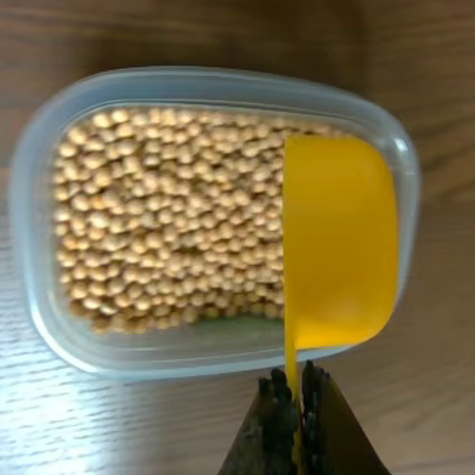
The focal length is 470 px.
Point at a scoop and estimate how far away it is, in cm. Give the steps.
Position in the image: (339, 192)
Edge pixels: (285, 265), (397, 265)
Apparent size = 397 - 285 = 112 px
True size: about 2.5 cm
Depth = focal length * true size / apparent size = 470 * 2.5 / 112 = 10.5 cm
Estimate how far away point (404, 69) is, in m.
0.267
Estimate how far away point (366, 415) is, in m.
0.336
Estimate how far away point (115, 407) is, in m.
0.265
